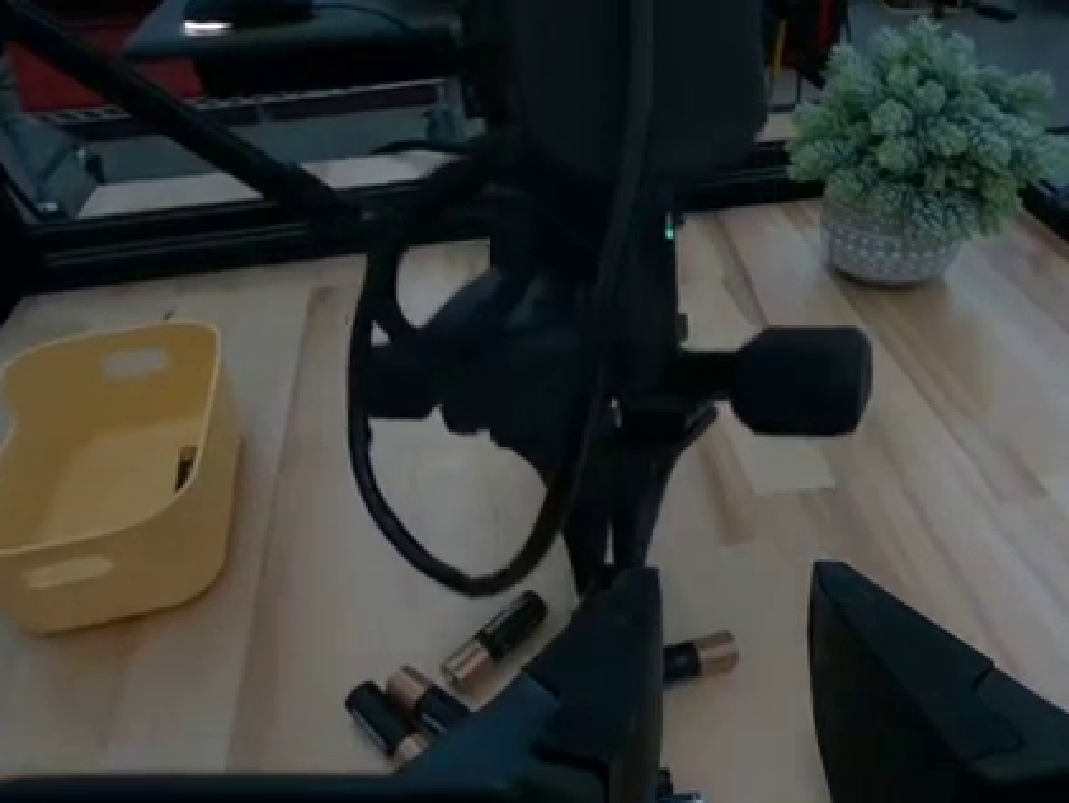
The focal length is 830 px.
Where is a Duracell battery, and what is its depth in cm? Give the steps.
Pixel: (471, 661)
Edge pixels: (450, 682), (541, 601)
Span in pixels = √((541 - 450)² + (682 - 601)²) = 122 px
Real span ≈ 4.8 cm
Distance from the camera = focal length · real span / span in pixels = 830 · 4.8 / 122 = 32.7 cm
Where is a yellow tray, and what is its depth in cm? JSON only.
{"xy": [120, 418], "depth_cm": 43.2}
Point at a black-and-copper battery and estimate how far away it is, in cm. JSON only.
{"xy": [382, 720], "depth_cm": 30.1}
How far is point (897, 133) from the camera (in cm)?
45.3
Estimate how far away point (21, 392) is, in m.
0.39
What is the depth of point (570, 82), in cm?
18.8
